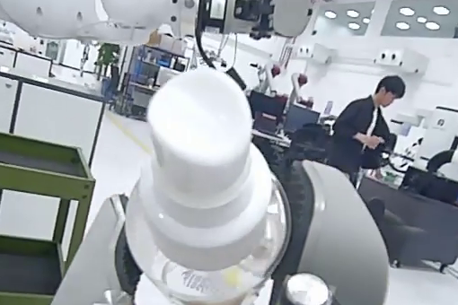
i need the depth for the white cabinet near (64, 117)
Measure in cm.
174.9cm.
